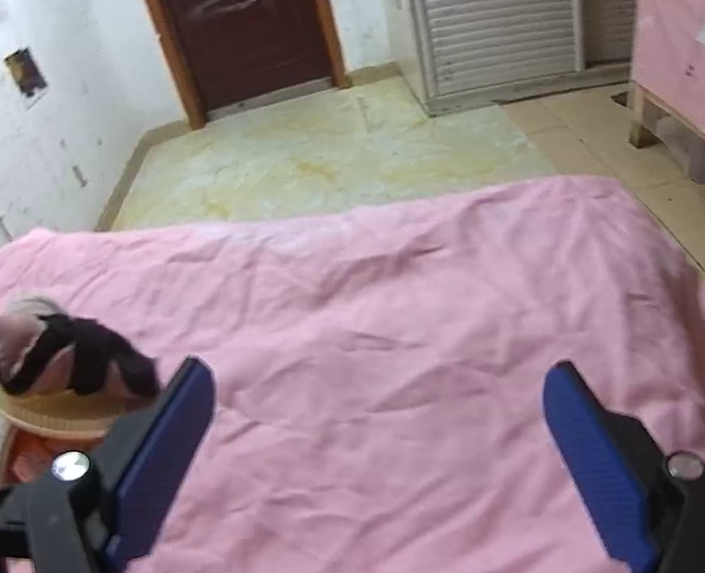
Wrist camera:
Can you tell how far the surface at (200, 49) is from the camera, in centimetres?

About 227.4 centimetres.

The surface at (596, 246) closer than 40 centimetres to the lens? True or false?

true

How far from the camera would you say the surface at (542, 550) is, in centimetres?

It's 14.8 centimetres away.

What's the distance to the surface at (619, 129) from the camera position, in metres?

1.653 metres, roughly.

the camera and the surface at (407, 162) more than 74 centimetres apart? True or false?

true

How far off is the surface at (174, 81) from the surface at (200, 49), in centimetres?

Around 22.0 centimetres, point to point.

